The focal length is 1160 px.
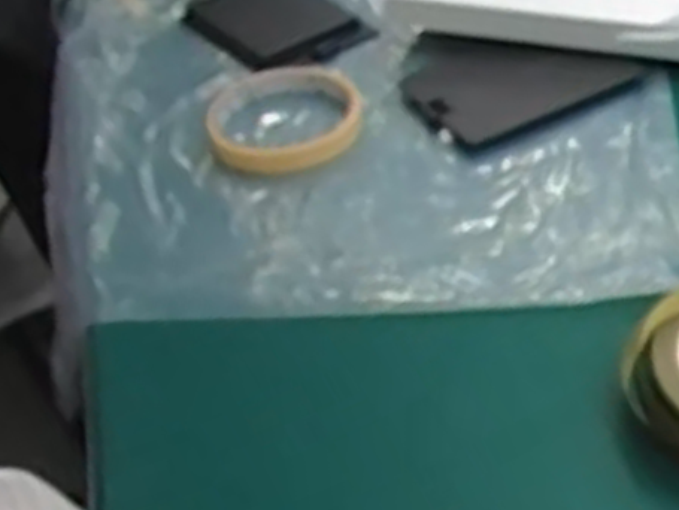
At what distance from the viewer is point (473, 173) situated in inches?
23.26

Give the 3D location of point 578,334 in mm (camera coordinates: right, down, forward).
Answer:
(102, 34, 491)

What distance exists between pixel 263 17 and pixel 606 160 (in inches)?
13.38

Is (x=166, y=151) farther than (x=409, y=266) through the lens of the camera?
Yes

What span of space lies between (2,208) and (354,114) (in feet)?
1.733

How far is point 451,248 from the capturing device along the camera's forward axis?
1.784 ft

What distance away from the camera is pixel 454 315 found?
0.514 m

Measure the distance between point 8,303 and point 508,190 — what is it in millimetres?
645

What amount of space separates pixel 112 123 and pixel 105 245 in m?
0.118

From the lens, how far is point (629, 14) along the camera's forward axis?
0.634 metres

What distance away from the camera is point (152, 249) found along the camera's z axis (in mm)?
588

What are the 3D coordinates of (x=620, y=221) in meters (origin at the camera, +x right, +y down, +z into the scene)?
(0.132, -0.016, 0.543)

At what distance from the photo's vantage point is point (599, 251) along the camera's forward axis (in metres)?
0.530

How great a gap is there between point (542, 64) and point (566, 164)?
96mm

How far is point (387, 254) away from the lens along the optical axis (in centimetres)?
54.4

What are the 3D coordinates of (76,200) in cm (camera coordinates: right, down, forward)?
(-13.5, -2.8, 60.9)

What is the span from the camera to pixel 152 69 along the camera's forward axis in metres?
0.758

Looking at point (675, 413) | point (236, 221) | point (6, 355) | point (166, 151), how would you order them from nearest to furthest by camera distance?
1. point (675, 413)
2. point (236, 221)
3. point (166, 151)
4. point (6, 355)

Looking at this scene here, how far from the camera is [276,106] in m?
0.678

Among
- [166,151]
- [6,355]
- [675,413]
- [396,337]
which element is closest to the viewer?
[675,413]

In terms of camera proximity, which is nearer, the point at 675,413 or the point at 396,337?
the point at 675,413

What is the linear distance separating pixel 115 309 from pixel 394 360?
137 mm

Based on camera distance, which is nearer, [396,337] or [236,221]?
[396,337]
